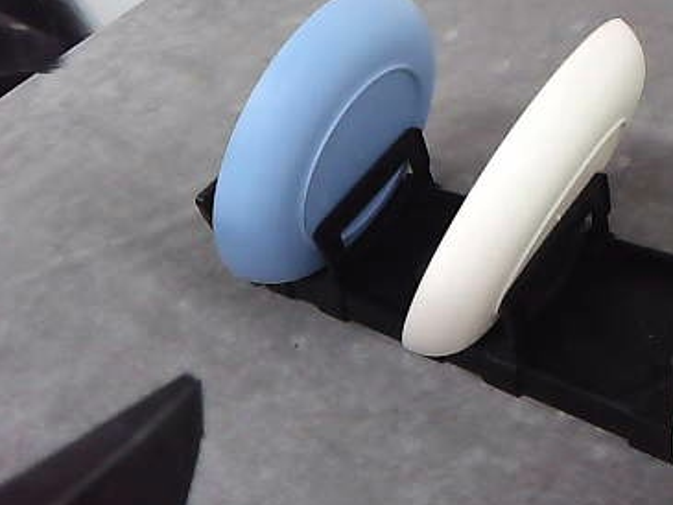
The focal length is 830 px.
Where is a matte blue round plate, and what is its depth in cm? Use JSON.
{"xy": [347, 83], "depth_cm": 44.4}
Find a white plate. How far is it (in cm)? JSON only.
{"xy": [561, 142], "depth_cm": 32.7}
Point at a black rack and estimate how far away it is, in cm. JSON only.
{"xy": [605, 323], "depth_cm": 47.2}
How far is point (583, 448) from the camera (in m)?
0.43
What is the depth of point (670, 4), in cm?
69.9
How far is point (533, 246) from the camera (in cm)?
34.7
